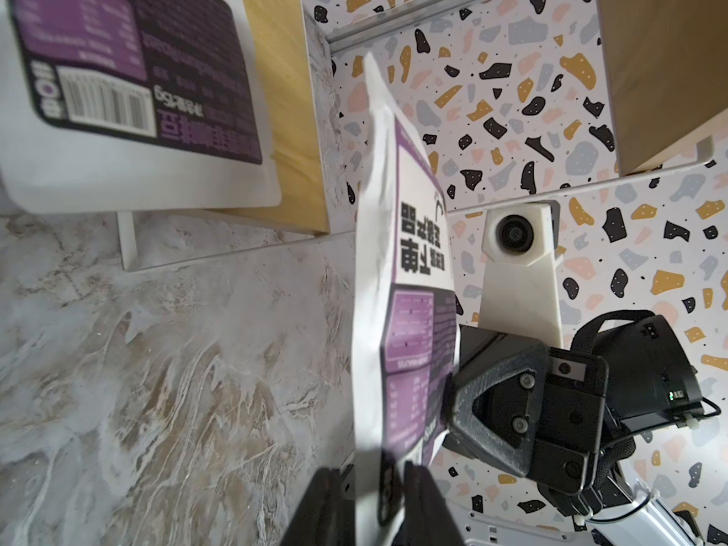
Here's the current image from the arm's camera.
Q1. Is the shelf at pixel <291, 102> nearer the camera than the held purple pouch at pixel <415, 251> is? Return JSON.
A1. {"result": false}

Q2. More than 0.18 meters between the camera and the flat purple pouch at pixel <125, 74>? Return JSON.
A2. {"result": false}

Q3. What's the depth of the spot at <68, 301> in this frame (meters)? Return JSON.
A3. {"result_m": 0.235}

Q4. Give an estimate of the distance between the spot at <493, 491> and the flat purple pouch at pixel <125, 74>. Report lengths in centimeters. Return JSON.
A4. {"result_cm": 84.7}

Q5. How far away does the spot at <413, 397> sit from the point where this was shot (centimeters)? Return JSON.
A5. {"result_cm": 10.3}

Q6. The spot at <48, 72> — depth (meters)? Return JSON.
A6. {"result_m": 0.083}

